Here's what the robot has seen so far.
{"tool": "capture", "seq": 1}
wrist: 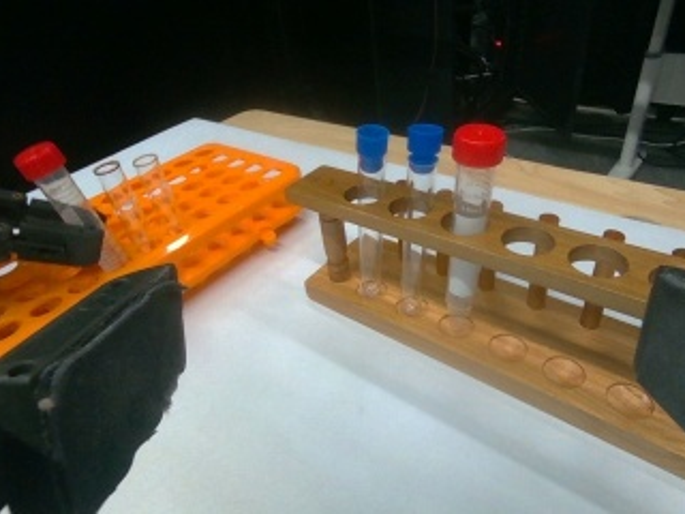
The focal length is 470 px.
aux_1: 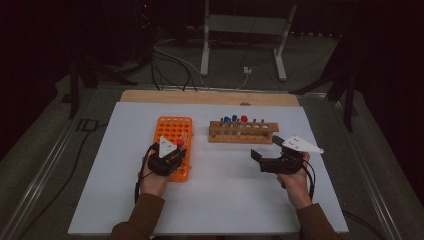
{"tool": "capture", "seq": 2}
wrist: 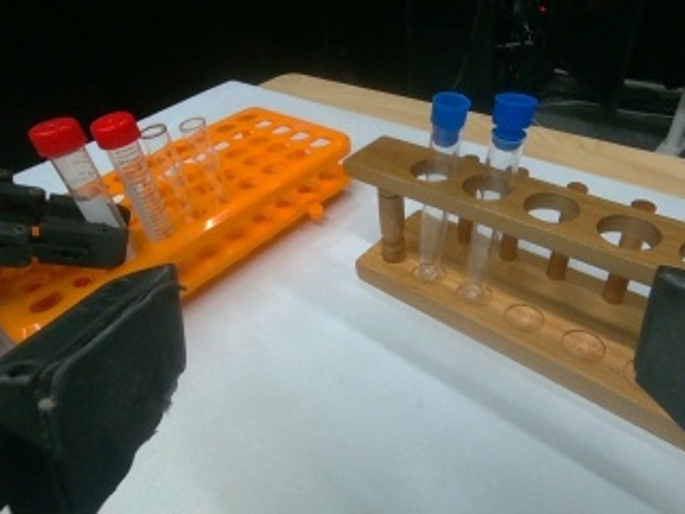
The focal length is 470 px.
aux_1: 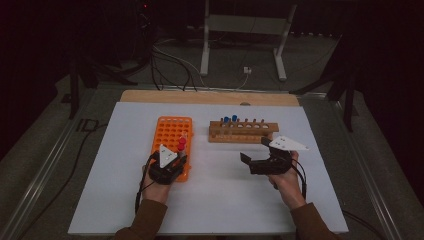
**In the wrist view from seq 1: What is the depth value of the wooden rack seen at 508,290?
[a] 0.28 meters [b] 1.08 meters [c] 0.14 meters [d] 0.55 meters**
a

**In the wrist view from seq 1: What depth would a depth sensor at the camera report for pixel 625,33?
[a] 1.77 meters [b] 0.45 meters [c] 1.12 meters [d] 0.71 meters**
a

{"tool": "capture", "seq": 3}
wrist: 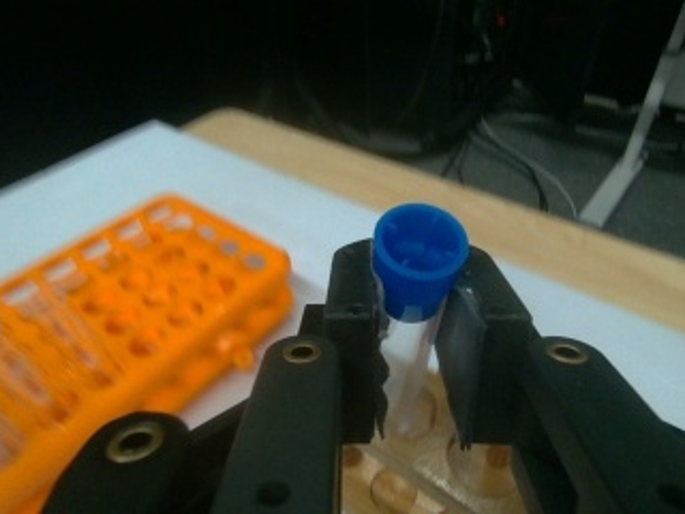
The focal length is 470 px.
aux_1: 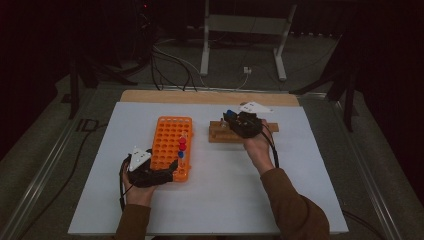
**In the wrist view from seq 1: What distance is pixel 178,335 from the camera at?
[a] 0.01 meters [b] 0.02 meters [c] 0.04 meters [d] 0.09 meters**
d

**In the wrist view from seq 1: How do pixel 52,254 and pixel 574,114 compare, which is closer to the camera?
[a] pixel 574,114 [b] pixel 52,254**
b

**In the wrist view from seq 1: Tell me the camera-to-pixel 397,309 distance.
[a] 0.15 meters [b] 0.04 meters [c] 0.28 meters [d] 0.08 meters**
c

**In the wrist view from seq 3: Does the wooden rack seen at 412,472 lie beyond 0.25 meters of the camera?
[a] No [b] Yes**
a

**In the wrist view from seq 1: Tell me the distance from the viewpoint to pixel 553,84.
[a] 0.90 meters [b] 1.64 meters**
b

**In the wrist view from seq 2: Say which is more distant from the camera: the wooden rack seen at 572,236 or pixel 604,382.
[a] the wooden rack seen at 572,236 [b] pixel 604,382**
b

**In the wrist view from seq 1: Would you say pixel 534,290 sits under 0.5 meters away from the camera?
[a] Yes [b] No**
a

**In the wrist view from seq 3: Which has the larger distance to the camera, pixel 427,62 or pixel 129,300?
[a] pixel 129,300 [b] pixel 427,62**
b

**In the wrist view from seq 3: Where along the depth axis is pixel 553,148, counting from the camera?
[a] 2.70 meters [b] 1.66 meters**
b

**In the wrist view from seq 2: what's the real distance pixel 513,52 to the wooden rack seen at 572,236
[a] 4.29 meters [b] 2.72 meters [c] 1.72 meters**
c

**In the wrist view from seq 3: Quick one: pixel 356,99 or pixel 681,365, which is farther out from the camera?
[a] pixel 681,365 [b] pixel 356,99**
b

